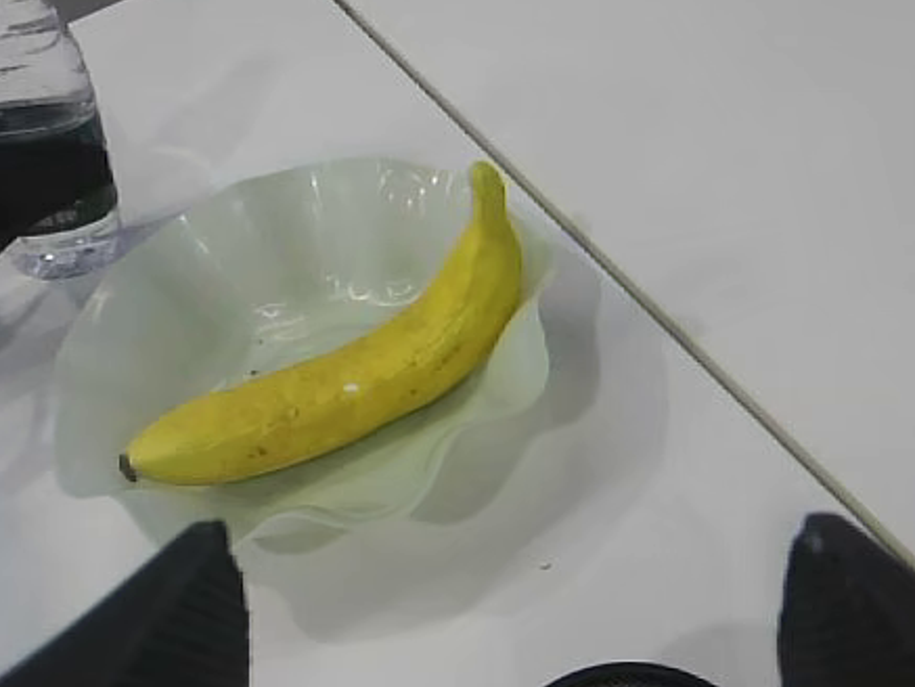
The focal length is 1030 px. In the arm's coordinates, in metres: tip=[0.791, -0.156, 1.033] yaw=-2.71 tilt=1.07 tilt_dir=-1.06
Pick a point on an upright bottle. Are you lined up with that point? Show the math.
Upright bottle: pixel (28, 101)
Going straight down, the gripper lands: below the image
Error right in the image ≈ -0.235 m
Error up in the image ≈ 0.314 m
Image right, in the arm's axes = (cos(yaw), sin(yaw)) = (cos(-2.71), sin(-2.71)) = (-0.908, -0.418)
Image up, in the arm's axes = (-sin(yaw), cos(yaw)) = (0.418, -0.908)
Move = error right × image right + error up × image up = -0.235 × (-0.908, -0.418) + 0.314 × (0.418, -0.908) = (0.345, -0.187) m
Goal = tip + move = (0.791, -0.156) + (0.345, -0.187) = (1.136, -0.343) m
Distance to move = √(0.345² + (-0.187)²) = 0.392 m
Lined up (within 0.02 m)? 0.392 ≥ 0.02, so no
